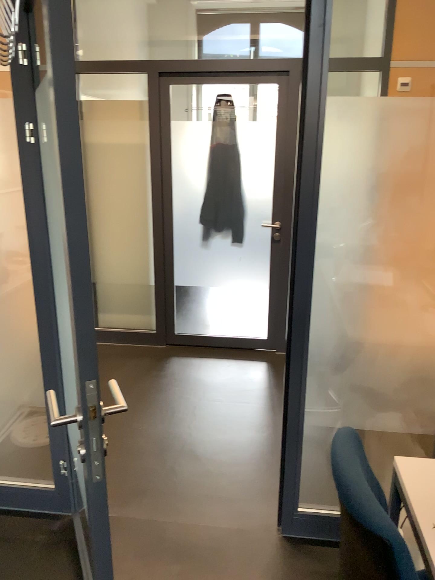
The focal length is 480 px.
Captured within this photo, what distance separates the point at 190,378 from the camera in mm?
3422

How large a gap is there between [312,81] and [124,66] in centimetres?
218

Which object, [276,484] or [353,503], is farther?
[276,484]

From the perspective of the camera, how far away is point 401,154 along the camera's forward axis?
1612 mm

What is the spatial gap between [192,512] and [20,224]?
1443 millimetres

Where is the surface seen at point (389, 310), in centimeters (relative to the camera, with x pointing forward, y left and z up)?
(178, -64, -10)

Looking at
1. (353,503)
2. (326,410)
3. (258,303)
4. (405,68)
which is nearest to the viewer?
(353,503)

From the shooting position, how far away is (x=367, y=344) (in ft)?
5.98

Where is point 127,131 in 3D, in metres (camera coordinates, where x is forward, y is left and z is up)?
(3.58, 0.67, 1.13)

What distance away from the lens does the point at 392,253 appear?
171cm

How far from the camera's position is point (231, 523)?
6.91 ft

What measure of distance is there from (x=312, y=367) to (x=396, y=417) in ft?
1.26

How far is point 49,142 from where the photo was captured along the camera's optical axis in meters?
1.64

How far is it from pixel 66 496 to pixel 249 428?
109 cm

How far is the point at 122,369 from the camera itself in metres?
3.57

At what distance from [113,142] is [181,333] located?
1.56 metres

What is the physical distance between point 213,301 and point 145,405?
1.09 meters

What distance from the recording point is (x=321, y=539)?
201cm

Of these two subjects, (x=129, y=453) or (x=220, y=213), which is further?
(x=220, y=213)

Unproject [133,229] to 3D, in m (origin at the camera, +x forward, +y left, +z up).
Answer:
(3.81, 0.65, 0.43)

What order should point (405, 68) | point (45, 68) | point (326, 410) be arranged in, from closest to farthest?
point (45, 68), point (326, 410), point (405, 68)

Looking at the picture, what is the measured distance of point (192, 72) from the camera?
3324 mm

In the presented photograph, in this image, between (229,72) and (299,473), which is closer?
(299,473)
